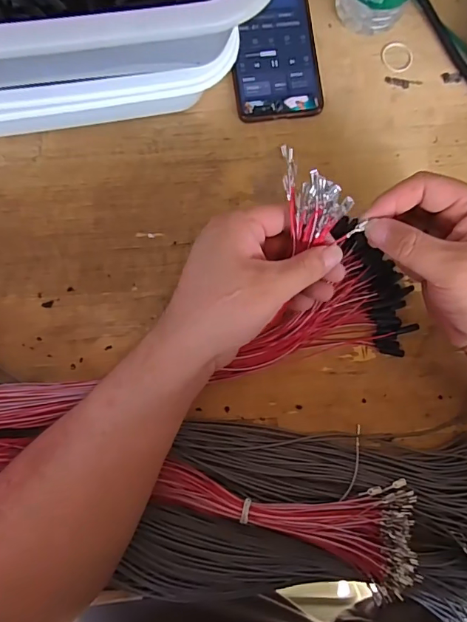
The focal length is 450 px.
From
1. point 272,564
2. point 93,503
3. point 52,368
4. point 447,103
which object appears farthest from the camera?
point 447,103

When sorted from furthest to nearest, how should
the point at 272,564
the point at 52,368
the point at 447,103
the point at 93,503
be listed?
the point at 447,103 → the point at 52,368 → the point at 272,564 → the point at 93,503

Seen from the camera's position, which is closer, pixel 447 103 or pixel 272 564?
pixel 272 564

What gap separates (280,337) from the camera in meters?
0.374

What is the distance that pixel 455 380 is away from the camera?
0.382 metres

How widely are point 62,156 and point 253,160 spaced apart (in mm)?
167

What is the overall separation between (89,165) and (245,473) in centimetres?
29.5

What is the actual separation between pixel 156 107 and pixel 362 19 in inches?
8.21

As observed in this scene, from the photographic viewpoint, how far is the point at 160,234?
0.402 meters

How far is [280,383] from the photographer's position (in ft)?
1.259

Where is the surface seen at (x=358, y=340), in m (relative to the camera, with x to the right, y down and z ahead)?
(0.109, 0.026, 0.388)

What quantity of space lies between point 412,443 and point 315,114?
303mm

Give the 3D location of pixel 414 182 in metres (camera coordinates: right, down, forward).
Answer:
(0.121, -0.085, 0.301)

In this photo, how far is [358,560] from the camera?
13.10 inches

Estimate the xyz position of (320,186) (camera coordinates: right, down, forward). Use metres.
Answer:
(0.056, -0.079, 0.291)

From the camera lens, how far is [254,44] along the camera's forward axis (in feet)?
1.378

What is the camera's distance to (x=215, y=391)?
0.383 metres

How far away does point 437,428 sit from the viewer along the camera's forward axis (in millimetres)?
378

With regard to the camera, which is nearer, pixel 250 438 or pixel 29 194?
pixel 250 438

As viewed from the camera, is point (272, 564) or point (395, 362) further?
point (395, 362)

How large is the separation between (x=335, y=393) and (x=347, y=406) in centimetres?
1.6

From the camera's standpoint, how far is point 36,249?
0.399 meters

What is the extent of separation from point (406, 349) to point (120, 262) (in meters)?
0.259
